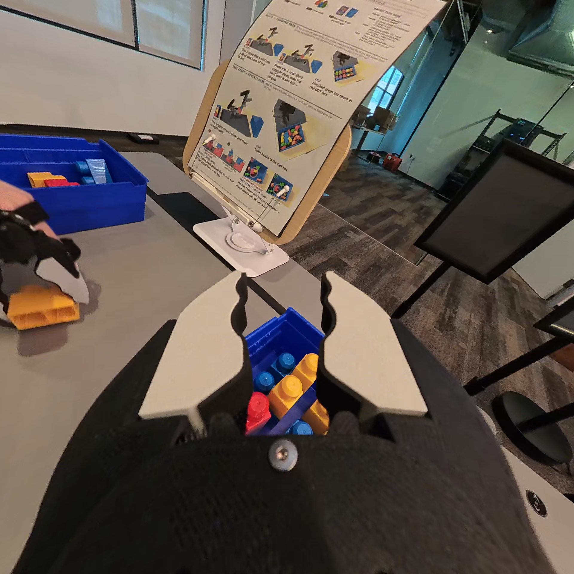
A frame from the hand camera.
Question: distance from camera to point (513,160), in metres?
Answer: It's roughly 0.566 metres from the lens.

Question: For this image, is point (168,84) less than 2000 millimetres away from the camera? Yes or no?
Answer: No.

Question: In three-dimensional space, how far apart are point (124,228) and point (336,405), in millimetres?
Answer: Close to 618 millimetres.

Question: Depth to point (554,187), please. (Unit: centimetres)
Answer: Estimated at 56.1 centimetres.

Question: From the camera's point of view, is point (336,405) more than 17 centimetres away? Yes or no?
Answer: No.

